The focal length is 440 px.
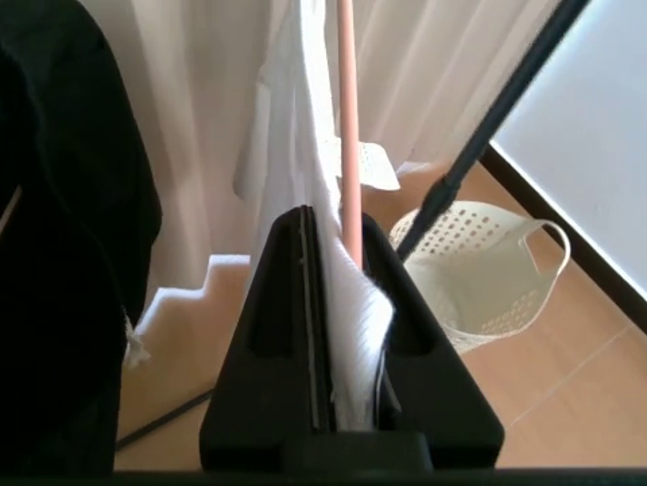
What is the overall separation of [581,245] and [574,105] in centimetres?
41.9

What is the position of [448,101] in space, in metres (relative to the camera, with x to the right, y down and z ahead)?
(0.317, -0.363, 1.149)

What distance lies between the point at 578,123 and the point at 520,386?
72.5 cm

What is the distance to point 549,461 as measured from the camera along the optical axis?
3.647ft

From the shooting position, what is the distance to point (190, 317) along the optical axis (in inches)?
46.42

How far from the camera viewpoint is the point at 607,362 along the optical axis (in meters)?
1.261

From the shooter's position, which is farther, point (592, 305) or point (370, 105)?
point (592, 305)

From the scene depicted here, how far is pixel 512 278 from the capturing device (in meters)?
1.123

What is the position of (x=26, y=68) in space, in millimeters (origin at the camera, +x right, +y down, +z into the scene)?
(-158, -93, 221)

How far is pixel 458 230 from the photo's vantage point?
119.8cm

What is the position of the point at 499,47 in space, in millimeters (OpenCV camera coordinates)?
(406, -454, 1046)

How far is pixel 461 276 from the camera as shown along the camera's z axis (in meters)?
1.249

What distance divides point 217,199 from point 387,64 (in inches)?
18.04

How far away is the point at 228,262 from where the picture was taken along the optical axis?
1.283 metres

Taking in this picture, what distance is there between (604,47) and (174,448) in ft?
4.643

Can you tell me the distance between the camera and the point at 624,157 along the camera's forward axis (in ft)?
3.886

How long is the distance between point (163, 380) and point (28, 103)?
99.5 centimetres

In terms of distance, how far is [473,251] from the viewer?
47.78 inches

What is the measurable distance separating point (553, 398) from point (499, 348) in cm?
17.4
